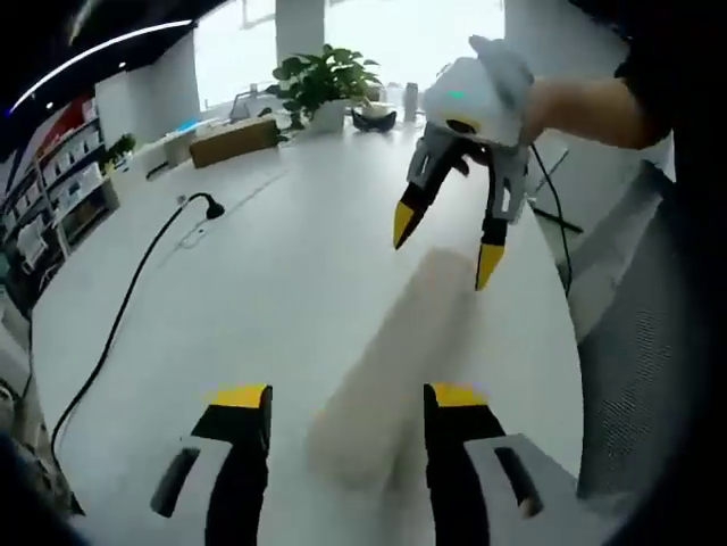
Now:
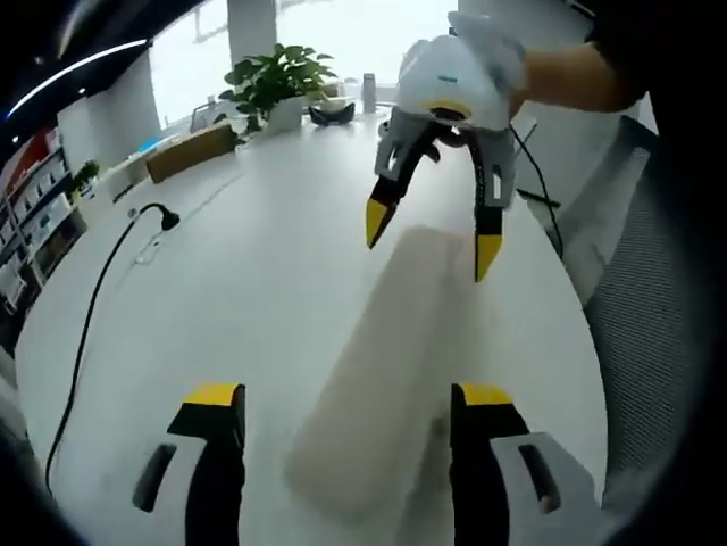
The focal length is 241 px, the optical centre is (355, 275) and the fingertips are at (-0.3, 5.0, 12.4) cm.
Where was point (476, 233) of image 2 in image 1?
[481, 243]
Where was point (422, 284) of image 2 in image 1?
[438, 298]
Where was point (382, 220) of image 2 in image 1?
[409, 222]
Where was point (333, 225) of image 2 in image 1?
[368, 232]
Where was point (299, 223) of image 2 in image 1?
[338, 227]
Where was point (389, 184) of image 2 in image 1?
[417, 190]
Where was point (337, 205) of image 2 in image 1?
[372, 211]
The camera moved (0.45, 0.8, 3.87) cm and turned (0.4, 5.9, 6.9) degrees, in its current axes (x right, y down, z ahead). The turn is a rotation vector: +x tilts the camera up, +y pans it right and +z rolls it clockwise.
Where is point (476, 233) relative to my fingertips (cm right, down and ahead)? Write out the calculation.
In image 1: (481, 243)
Lens distortion: too large to triangulate
Estimated depth ≈ 17.5 cm
Right of the camera ≈ 9.8 cm
Down from the camera ≈ -3.4 cm
Offset = (right, down, depth) - fingertips = (9.8, -3.4, 17.5) - (-0.3, 5.0, 12.4) = (10.1, -8.4, 5.1) cm
If I closed now, would that point be between the fingertips? no
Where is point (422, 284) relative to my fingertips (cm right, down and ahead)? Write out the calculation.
In image 1: (438, 298)
Lens distortion: small
With the camera's turn undone = (438, 298) rotated by (-0.4, -5.9, -6.9) degrees = (413, 291)
Shift in x = 413 - 422 = -9 px, too small to triangulate
Estimated depth ≈ 21.5 cm
Right of the camera ≈ 6.2 cm
Down from the camera ≈ 0.8 cm
Offset = (right, down, depth) - fingertips = (6.2, 0.8, 21.5) - (-0.3, 5.0, 12.4) = (6.5, -4.2, 9.1) cm
If I closed now, would that point be between the fingertips? no
